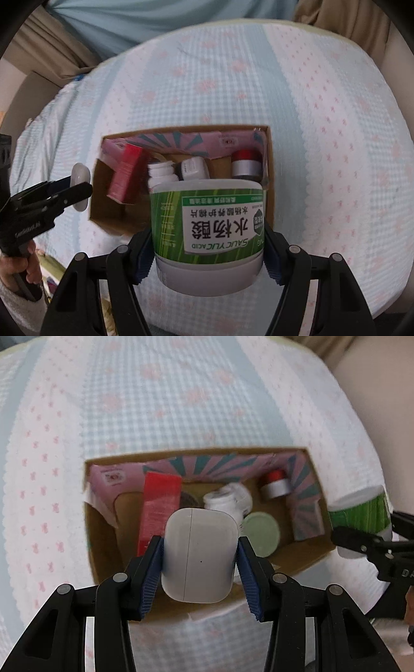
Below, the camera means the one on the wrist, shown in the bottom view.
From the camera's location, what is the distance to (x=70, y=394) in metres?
0.27

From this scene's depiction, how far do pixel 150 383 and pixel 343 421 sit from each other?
61.0cm

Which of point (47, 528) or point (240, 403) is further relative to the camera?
point (240, 403)

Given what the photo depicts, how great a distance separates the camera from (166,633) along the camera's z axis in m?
0.24

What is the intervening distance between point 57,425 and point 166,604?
1.120 feet

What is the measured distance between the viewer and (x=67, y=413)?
266mm

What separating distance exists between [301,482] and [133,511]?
0.871 feet

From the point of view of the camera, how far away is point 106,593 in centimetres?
6.4

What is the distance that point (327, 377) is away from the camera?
22.88 inches

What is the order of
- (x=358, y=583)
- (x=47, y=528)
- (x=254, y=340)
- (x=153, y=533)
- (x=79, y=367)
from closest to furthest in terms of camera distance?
(x=153, y=533) < (x=47, y=528) < (x=79, y=367) < (x=358, y=583) < (x=254, y=340)

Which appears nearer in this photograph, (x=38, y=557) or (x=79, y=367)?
(x=38, y=557)

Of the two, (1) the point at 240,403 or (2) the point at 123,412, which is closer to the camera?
(2) the point at 123,412

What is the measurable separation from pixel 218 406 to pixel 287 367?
1.211 feet

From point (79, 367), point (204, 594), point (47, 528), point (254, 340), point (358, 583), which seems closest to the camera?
point (204, 594)

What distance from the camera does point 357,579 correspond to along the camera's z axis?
0.37 m

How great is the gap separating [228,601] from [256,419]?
35.0cm

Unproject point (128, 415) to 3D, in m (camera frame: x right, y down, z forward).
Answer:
(-0.137, -0.154, 0.301)

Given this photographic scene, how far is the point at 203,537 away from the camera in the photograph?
11.3cm

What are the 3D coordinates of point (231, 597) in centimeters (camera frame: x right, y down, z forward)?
(2.7, 10.3, 19.8)

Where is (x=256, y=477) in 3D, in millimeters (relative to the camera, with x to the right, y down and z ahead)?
(85, -45, 327)

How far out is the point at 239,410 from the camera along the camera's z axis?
37.3 centimetres

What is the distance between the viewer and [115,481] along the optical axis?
0.22 m

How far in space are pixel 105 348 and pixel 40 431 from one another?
26.6 cm
